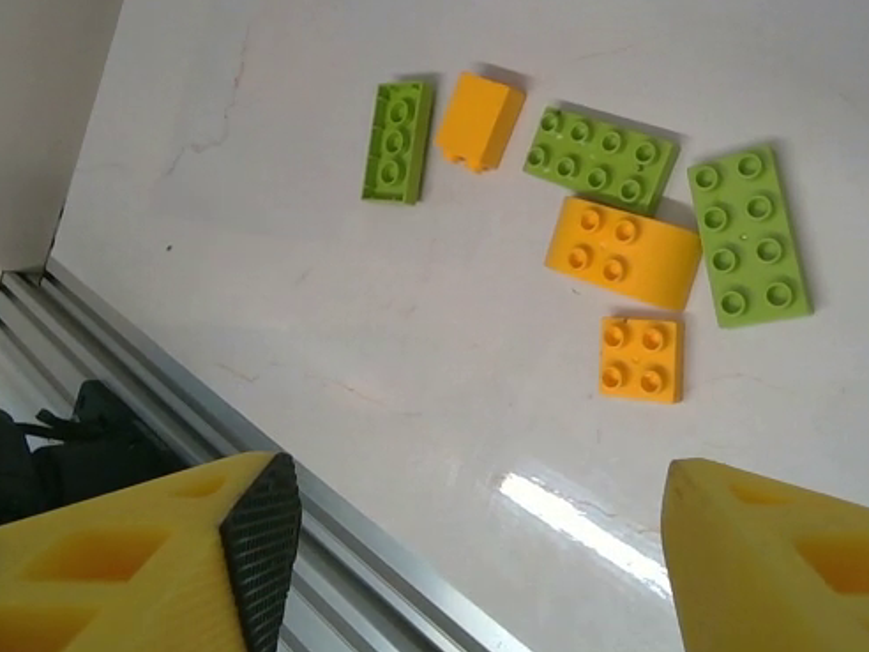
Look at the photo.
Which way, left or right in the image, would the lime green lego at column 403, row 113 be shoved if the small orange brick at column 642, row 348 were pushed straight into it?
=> Left.
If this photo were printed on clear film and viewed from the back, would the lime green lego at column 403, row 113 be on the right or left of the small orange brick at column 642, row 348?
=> Right.
